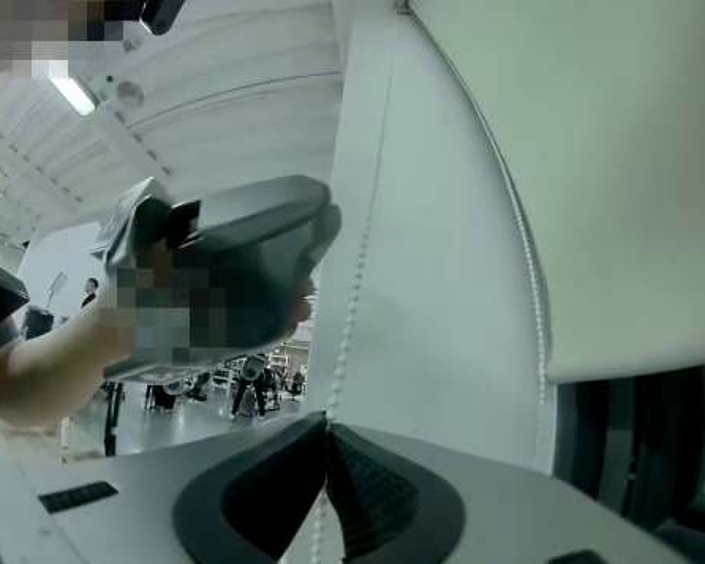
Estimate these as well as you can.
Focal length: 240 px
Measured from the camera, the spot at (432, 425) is 7.1 in away.
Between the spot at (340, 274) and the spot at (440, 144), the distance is 9.2 in.
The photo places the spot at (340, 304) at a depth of 9.0 in.
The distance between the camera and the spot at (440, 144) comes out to 11.9 in.
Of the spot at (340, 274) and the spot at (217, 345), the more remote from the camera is the spot at (340, 274).
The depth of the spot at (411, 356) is 8.1 in.
